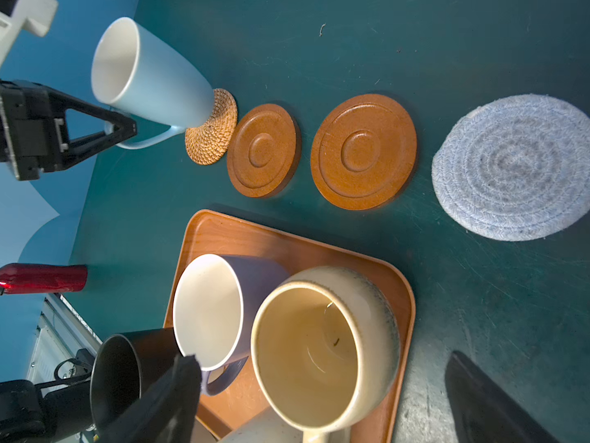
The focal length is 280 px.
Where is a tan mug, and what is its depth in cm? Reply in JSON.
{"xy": [323, 332], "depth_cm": 26.0}
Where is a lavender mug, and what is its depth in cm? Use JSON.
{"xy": [222, 289], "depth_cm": 28.1}
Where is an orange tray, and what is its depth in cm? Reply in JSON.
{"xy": [217, 233], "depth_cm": 36.3}
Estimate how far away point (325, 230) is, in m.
0.288
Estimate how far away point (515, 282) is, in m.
0.205
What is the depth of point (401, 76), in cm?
27.1
